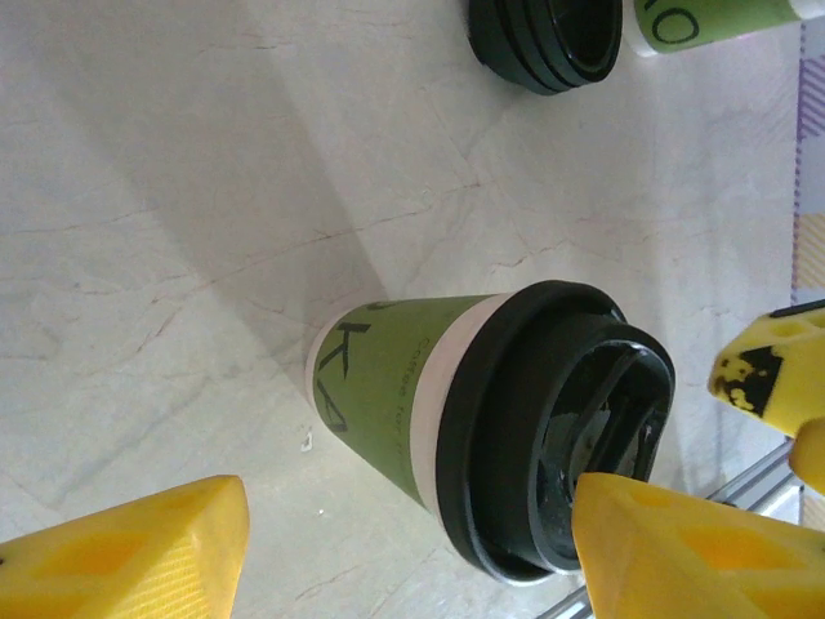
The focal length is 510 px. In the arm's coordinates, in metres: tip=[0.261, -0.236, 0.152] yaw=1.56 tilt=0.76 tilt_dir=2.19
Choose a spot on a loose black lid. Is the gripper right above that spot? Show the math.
Loose black lid: at (548, 39)
Spot straight below the gripper: (202, 393)
Gap right in the picture ≈ 0.141 m
Gap up in the picture ≈ 0.156 m
Picture right, in the arm's axes = (cos(yaw), sin(yaw)) = (cos(1.56), sin(1.56)) = (0.011, 1.000)
Picture up, in the arm's axes = (-sin(yaw), cos(yaw)) = (-1.000, 0.011)
Move = gap right · picture right + gap up · picture up = 0.141 · (0.011, 1.000) + 0.156 · (-1.000, 0.011) = (-0.154, 0.143) m
Target = tip + move = (0.261, -0.236) + (-0.154, 0.143) = (0.107, -0.093) m
Distance to move = √((-0.154)² + 0.143²) = 0.210 m
Lined up (within 0.02 m)? 0.210 ≥ 0.02, so no
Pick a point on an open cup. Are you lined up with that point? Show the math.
Open cup: at (709, 19)
Spot straight below the gripper: (202, 393)
Gap right in the picture ≈ 0.281 m
Gap up in the picture ≈ 0.202 m
Picture right, in the arm's axes = (cos(yaw), sin(yaw)) = (cos(1.56), sin(1.56)) = (0.011, 1.000)
Picture up, in the arm's axes = (-sin(yaw), cos(yaw)) = (-1.000, 0.011)
Move = gap right · picture right + gap up · picture up = 0.281 · (0.011, 1.000) + 0.202 · (-1.000, 0.011) = (-0.199, 0.283) m
Target = tip + move = (0.261, -0.236) + (-0.199, 0.283) = (0.062, 0.047) m
Distance to move = √((-0.199)² + 0.283²) = 0.346 m
Lined up (within 0.02 m)? 0.346 ≥ 0.02, so no
